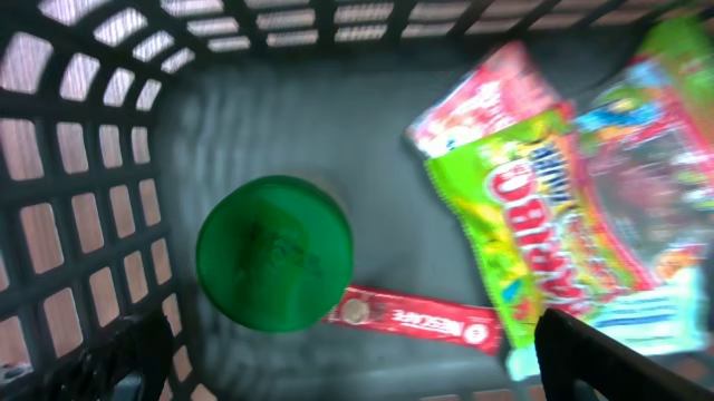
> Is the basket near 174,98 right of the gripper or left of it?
Left!
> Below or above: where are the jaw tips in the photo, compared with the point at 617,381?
In the photo, the jaw tips are above the point at 617,381.
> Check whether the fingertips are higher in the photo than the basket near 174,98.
No.
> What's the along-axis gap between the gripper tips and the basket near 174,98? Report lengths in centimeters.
14.6 cm in the pointing direction.
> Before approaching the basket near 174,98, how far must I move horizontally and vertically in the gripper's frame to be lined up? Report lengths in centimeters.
Go 10.7 cm left and 3.3 cm up.
